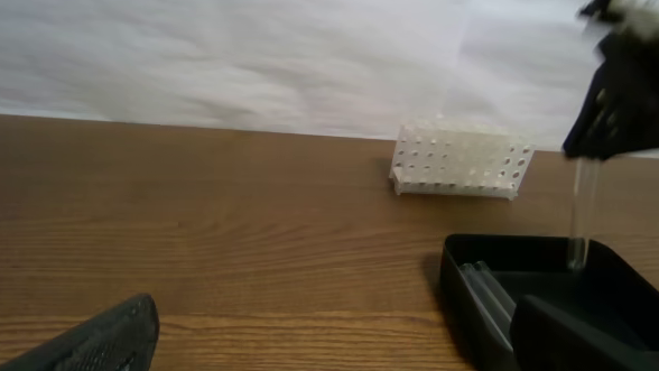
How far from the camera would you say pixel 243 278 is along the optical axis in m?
0.333

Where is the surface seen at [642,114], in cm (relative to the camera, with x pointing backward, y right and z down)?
(-23.8, 20.9, -4.7)

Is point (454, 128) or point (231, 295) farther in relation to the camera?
point (454, 128)

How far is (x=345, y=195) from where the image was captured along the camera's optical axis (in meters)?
0.479

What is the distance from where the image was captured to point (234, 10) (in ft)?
1.746

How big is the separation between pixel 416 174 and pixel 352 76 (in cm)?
21.2

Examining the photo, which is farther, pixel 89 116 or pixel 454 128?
pixel 89 116

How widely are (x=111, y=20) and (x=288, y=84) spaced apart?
0.269 metres

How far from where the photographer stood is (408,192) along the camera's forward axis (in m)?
0.502

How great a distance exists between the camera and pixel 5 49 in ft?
1.735

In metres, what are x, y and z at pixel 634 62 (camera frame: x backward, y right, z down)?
(-0.233, 0.201, -0.081)

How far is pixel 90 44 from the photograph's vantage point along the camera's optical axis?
536mm

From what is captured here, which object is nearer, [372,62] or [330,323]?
[330,323]

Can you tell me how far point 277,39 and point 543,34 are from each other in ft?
1.423

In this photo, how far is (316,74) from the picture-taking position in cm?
59.0

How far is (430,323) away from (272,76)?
0.441 metres

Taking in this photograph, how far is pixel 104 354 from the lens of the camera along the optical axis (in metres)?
0.077
